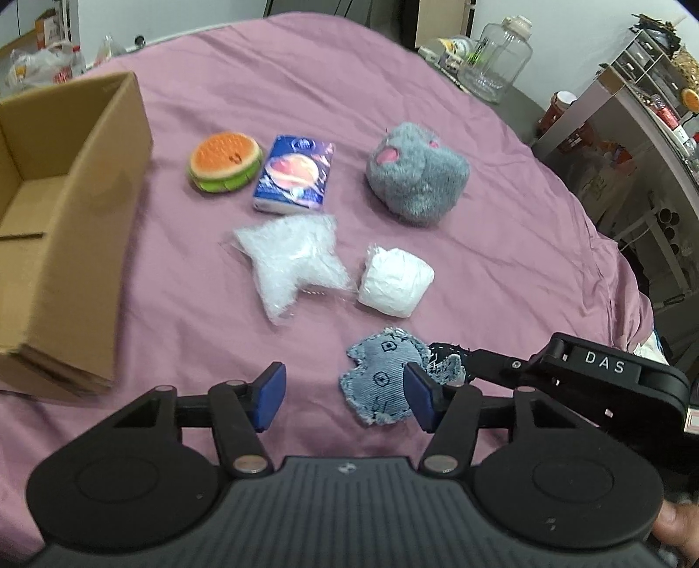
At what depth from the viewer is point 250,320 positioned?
19.0 centimetres

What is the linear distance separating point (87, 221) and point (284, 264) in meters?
0.12

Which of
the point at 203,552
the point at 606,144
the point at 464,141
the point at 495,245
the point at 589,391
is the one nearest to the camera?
the point at 203,552

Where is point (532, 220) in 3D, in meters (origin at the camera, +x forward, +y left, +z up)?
(0.340, -0.226, 0.086)

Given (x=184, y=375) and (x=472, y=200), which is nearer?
(x=184, y=375)

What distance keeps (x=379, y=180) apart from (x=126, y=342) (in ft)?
0.68

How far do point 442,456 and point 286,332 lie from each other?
0.472 feet

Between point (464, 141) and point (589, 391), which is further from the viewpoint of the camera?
point (464, 141)

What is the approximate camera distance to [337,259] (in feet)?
0.69

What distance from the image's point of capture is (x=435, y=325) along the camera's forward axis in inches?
9.07

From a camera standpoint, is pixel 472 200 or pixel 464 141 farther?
pixel 464 141

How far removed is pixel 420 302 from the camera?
0.773 ft

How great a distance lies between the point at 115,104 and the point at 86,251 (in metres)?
0.09

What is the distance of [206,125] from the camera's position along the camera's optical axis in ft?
0.83

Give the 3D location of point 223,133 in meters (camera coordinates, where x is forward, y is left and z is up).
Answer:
(0.226, 0.098, 0.127)

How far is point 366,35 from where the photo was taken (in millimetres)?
449

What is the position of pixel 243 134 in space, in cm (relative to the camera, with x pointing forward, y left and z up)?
(25.9, 9.2, 14.2)

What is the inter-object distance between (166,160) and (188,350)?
0.554ft

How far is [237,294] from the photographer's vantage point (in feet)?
0.64

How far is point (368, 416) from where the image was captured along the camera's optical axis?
0.535ft

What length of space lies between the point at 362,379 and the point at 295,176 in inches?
5.91

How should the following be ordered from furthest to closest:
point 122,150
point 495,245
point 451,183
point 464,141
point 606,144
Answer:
1. point 606,144
2. point 464,141
3. point 495,245
4. point 451,183
5. point 122,150

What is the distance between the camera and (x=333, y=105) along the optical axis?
31.7 cm
